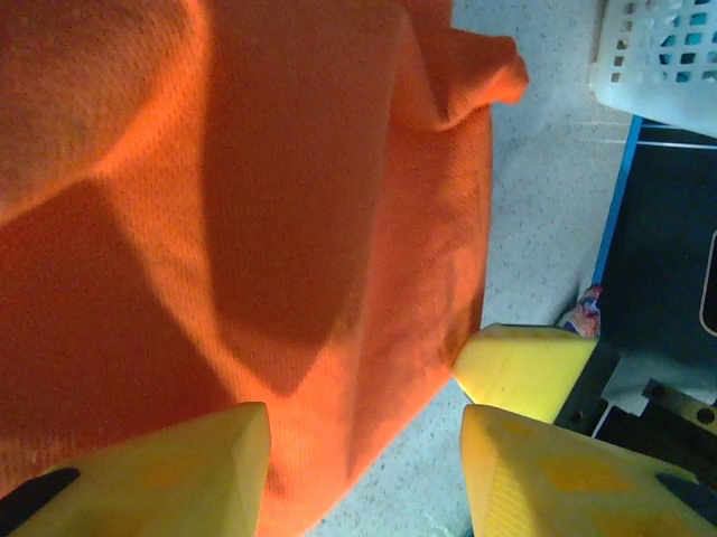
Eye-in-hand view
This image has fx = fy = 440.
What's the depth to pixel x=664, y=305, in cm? Approx. 50.6 cm.
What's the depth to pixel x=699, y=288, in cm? Approx. 48.0 cm.
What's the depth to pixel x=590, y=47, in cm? Approx. 31.1 cm.
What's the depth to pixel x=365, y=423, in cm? Approx. 13.8 cm.
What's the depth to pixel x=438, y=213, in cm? Approx. 14.6 cm.
